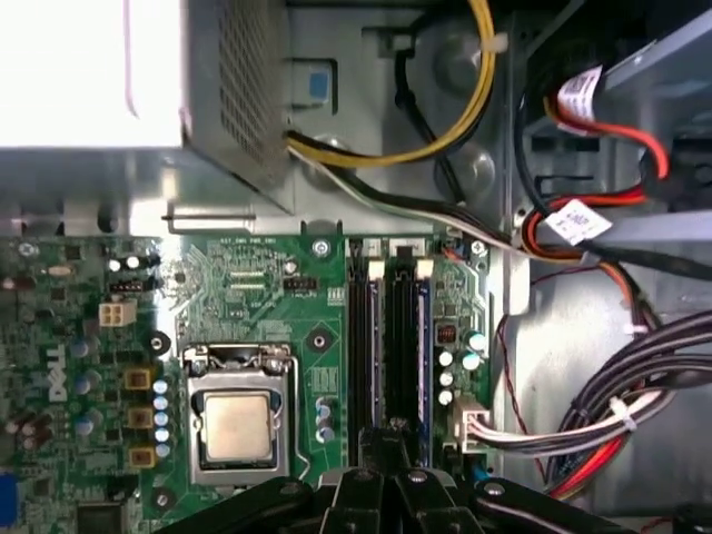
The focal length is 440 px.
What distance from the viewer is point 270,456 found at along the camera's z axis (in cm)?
20.4

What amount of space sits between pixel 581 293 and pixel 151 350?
214 mm

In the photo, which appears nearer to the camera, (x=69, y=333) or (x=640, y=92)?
(x=640, y=92)

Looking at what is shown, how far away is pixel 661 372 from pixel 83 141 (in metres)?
0.181

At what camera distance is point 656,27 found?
0.124m

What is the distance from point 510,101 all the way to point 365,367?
14.4 centimetres

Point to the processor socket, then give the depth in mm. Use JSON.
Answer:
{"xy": [236, 417], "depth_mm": 201}

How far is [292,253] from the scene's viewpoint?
0.670 feet

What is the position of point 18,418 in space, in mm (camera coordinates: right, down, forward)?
(-157, 68, 203)

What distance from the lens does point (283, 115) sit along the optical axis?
17.6 cm

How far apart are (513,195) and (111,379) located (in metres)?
0.210

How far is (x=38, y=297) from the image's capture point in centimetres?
20.1

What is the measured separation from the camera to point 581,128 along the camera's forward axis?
5.86 inches

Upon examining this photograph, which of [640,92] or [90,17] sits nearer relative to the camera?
[90,17]

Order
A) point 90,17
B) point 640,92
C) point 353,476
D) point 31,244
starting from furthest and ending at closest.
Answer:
point 31,244
point 640,92
point 353,476
point 90,17

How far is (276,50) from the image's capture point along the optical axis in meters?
0.159

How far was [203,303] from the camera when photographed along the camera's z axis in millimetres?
204

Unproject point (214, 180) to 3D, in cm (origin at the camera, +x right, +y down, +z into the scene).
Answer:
(-3.0, -2.0, 9.6)
